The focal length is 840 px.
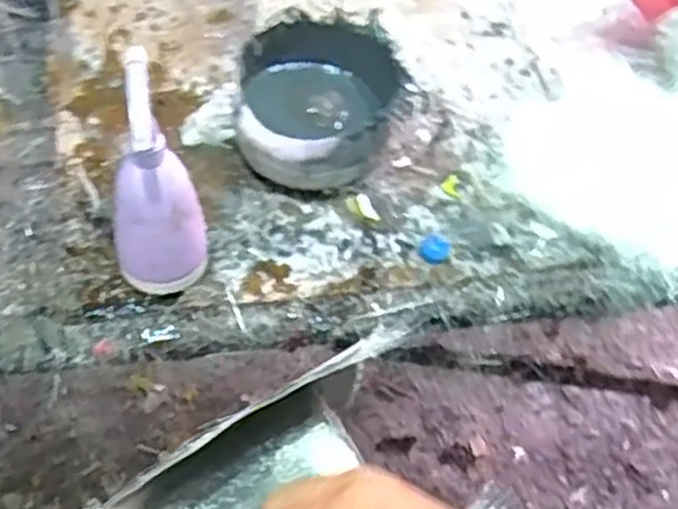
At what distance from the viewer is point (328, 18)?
0.90 metres

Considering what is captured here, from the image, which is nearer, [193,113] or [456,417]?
[193,113]

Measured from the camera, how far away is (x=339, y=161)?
2.736ft

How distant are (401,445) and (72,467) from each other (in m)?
0.58

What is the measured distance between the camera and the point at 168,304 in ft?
2.61

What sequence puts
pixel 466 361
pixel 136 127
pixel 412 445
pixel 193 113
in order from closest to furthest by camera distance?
pixel 136 127, pixel 466 361, pixel 193 113, pixel 412 445

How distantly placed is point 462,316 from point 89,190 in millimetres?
401

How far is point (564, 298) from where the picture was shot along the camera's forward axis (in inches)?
33.68

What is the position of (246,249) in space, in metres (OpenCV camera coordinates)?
(-0.093, -0.005, 0.840)

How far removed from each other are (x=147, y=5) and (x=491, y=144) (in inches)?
17.34

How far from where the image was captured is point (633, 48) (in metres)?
1.02

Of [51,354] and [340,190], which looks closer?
[51,354]

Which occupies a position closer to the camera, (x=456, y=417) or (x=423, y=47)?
(x=423, y=47)

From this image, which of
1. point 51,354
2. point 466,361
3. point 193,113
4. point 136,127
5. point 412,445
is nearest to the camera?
point 136,127

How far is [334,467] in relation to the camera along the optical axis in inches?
22.00

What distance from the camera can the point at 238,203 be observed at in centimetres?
87.3

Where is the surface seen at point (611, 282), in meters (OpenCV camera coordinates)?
(0.270, 0.028, 0.860)

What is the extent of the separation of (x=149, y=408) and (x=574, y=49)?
3.031ft

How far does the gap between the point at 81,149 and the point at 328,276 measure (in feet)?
1.00

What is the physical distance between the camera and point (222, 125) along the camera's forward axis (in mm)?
921

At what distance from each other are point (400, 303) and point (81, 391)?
86.5 centimetres

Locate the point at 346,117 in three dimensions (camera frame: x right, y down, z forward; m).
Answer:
(0.007, -0.146, 0.907)

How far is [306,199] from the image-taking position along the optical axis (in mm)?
885
